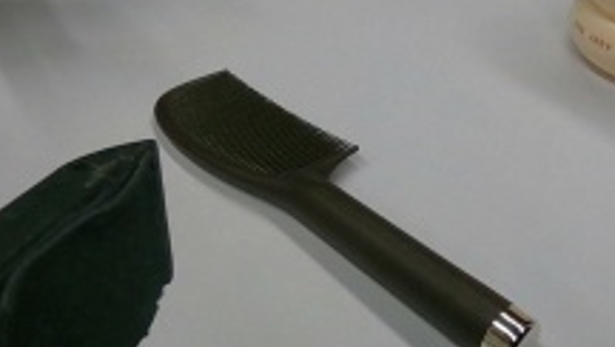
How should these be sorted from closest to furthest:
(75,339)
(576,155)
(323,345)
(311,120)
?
(75,339) < (323,345) < (576,155) < (311,120)

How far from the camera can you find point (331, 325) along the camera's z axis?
0.21 metres

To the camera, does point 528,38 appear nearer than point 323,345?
No

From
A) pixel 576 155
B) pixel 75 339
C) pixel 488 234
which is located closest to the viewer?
pixel 75 339

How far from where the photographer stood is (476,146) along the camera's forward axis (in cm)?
27.4

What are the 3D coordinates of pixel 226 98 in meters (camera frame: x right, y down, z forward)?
(-0.039, -0.038, 0.315)

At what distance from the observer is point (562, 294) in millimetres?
209

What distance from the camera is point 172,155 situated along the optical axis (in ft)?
0.95

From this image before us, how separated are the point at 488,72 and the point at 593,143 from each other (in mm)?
75

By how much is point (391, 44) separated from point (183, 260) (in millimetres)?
178

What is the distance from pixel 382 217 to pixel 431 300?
0.188 ft

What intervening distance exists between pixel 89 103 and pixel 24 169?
5.1 centimetres

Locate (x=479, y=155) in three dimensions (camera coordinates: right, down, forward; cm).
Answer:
(7.7, -0.8, 27.0)

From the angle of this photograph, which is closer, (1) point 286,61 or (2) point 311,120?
(2) point 311,120

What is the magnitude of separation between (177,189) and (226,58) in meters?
0.11

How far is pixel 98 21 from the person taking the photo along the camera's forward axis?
1.315 feet

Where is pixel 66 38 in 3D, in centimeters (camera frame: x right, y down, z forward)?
(-13.9, -8.0, 38.6)

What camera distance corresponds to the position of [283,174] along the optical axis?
0.26 m

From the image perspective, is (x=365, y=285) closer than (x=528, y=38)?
Yes

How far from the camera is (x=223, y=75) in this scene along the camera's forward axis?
33.4 centimetres

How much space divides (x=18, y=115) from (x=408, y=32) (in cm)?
21.0

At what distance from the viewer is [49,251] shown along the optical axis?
0.221ft

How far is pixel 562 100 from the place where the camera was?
11.58 inches
